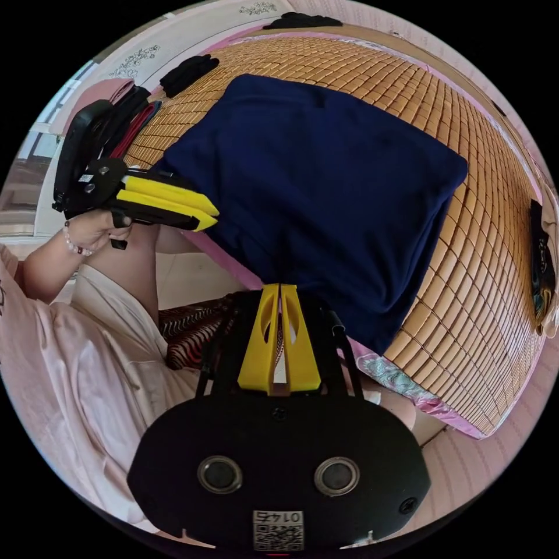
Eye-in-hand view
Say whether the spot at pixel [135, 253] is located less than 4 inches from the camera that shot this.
no

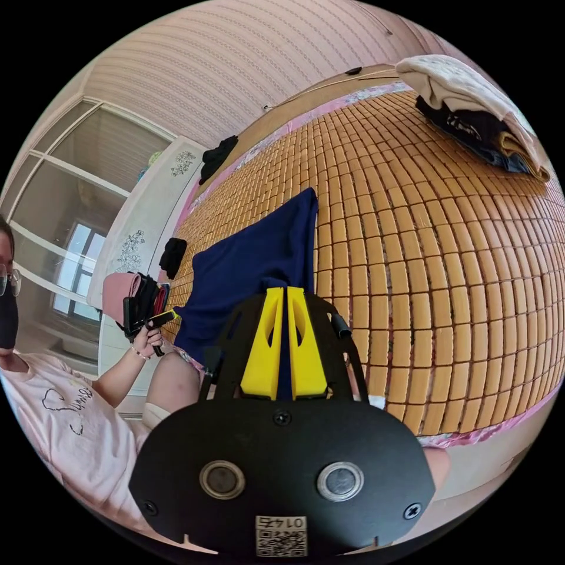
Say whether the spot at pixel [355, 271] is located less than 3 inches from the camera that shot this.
no

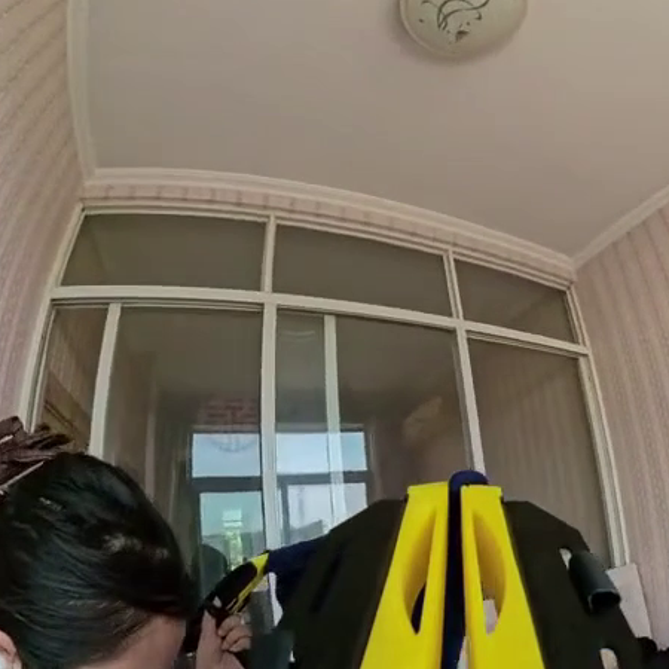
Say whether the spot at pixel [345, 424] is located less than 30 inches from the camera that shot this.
no

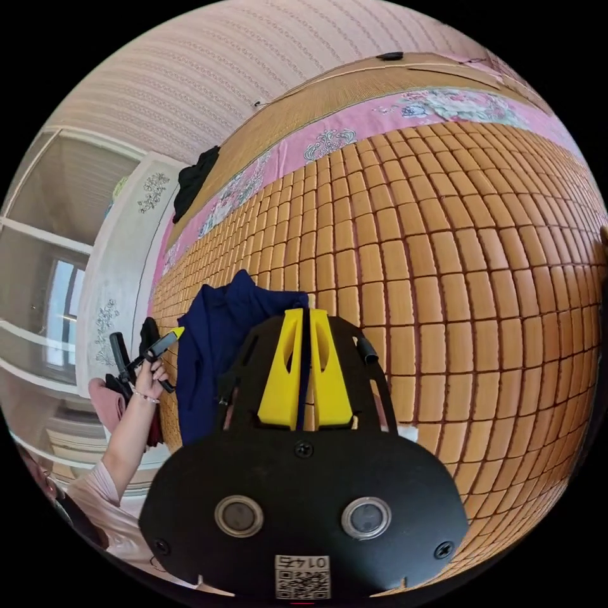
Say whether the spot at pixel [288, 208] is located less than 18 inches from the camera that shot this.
yes

